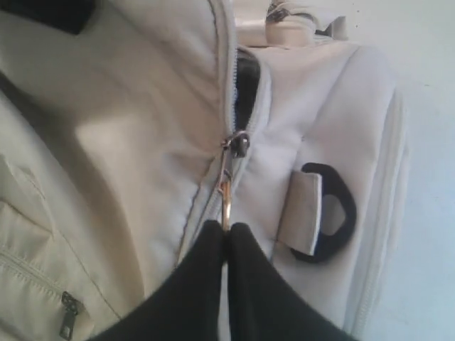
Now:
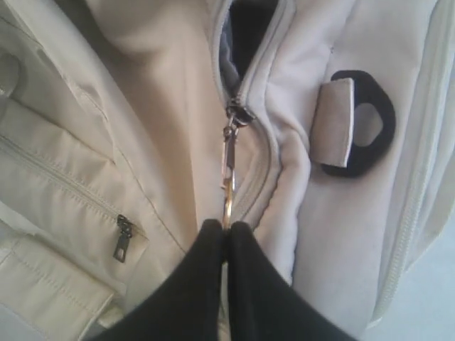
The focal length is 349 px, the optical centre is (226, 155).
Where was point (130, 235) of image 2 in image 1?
[76, 312]
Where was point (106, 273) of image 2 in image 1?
out of view
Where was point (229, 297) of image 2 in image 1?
on the gripper
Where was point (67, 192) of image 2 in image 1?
[10, 269]
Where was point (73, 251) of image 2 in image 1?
[18, 329]
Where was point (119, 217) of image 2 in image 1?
[64, 293]
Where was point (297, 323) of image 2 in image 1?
on the gripper
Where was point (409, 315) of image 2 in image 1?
out of view
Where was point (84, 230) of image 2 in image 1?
[27, 308]
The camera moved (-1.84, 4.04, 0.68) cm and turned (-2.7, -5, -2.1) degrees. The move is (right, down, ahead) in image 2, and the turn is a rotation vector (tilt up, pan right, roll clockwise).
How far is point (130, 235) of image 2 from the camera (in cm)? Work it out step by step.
In image 1: (76, 312)
Lens distortion: small
Without the rotation = (76, 312) rotated by (2.7, 5, 2.1) degrees = (108, 283)
Parallax in y = 283 - 235 = 48 px
Pixels from centre = 283 - 155 = 128 px
Depth = (focal length * move down - pixels from centre * move ahead) / parallax = (349 * 4.04 - 128 * 0.68) / 48 = (1409.96 - 87.04) / 48 = 1322.92 / 48 = 27.6 cm
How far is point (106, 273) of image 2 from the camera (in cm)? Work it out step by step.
In image 1: out of view, so can't triangulate
Estimated depth ~ 29.7 cm
